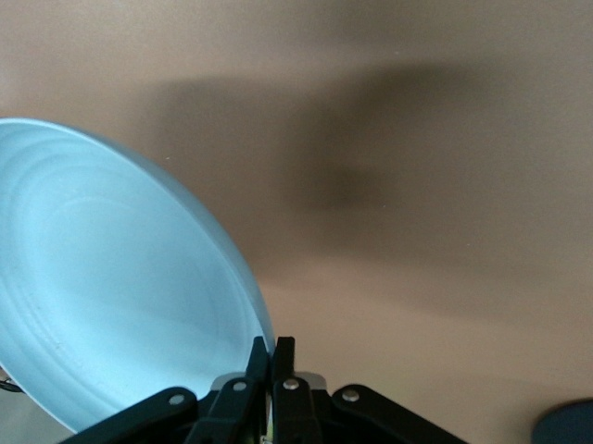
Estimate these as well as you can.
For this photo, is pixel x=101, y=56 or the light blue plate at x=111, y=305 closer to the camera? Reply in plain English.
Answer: The light blue plate at x=111, y=305 is closer to the camera.
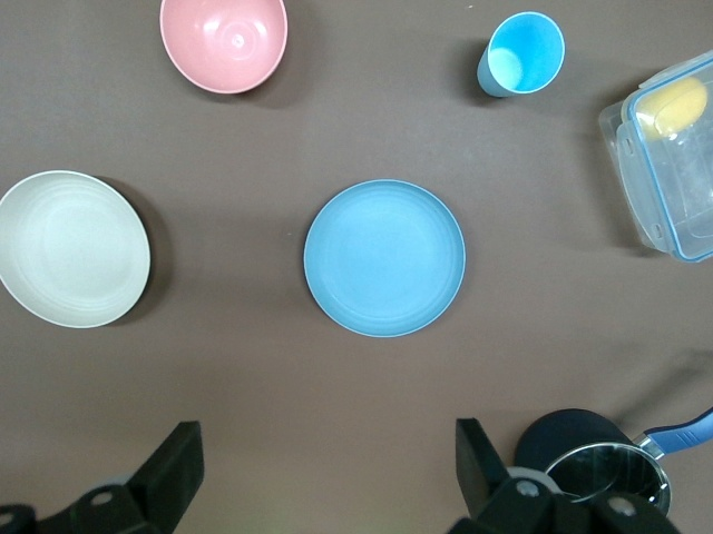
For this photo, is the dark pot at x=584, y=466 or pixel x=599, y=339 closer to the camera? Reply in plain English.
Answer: The dark pot at x=584, y=466 is closer to the camera.
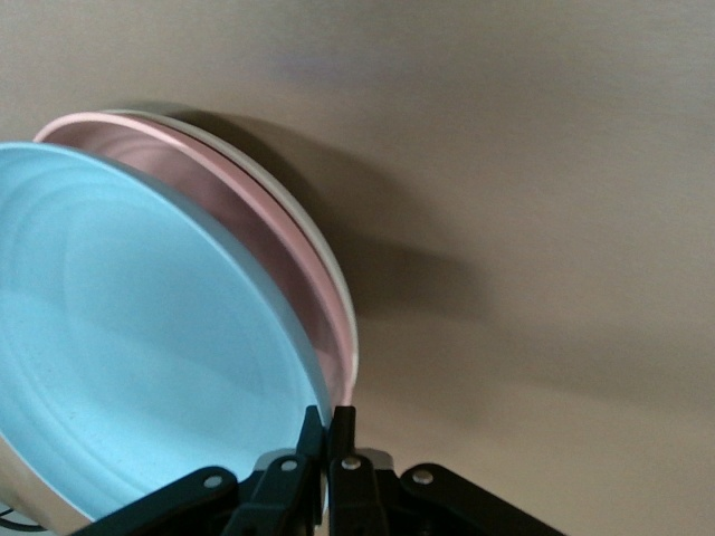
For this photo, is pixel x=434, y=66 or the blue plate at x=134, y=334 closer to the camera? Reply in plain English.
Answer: Pixel x=434, y=66 is closer to the camera.
